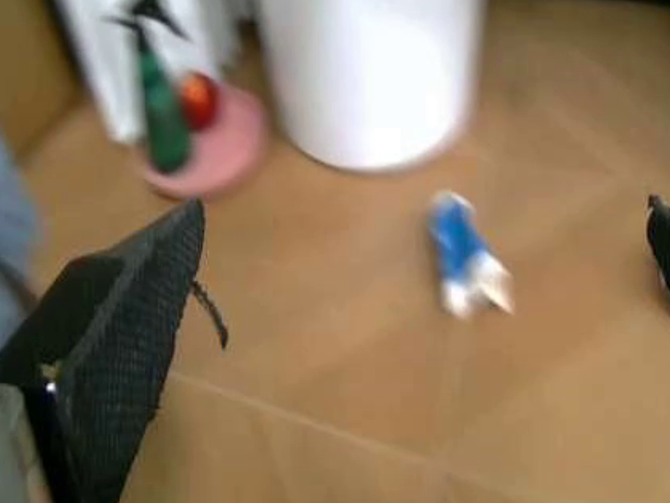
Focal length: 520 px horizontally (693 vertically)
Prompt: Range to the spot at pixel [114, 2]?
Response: about 0.821 metres

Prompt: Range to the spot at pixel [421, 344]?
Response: about 0.638 metres

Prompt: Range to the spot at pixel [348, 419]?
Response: about 0.601 metres

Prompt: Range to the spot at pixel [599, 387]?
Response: about 0.577 metres

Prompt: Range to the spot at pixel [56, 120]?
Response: about 0.986 metres

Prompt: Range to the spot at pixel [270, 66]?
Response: about 0.822 metres

